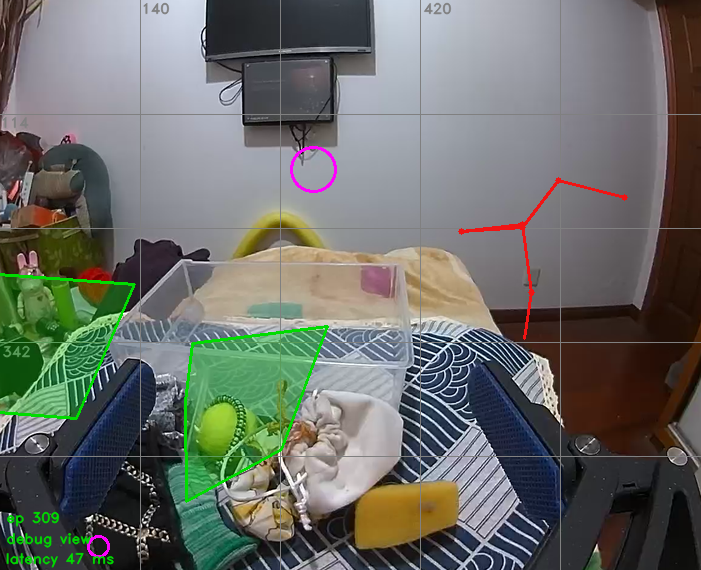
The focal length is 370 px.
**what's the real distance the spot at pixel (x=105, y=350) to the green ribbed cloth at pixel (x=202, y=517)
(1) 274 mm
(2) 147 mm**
1

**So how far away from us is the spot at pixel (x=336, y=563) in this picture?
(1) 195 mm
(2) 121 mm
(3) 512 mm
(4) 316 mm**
1

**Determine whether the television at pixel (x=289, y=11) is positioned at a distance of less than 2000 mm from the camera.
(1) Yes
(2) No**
1

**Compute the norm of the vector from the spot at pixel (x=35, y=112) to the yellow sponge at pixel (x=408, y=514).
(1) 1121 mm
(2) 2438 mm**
2

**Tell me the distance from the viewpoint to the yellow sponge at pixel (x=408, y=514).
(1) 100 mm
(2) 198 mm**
2

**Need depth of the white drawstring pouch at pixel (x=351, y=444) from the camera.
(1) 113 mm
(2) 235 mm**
2

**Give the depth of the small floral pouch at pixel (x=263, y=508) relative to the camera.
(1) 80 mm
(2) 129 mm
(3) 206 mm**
3

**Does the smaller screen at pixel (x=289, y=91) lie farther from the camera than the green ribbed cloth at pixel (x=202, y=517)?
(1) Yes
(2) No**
1

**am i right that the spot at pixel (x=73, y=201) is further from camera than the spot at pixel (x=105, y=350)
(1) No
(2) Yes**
2

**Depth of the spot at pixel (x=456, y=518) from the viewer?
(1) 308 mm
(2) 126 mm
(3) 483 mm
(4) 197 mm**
4

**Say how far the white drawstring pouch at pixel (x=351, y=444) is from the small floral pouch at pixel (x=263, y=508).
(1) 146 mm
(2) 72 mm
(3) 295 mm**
2

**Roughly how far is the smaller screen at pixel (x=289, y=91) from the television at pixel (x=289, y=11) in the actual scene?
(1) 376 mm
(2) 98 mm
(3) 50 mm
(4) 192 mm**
1

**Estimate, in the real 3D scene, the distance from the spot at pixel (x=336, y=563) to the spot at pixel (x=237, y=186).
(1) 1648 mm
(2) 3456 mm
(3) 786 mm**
1

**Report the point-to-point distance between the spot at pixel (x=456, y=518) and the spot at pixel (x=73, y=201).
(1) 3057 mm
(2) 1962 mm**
2

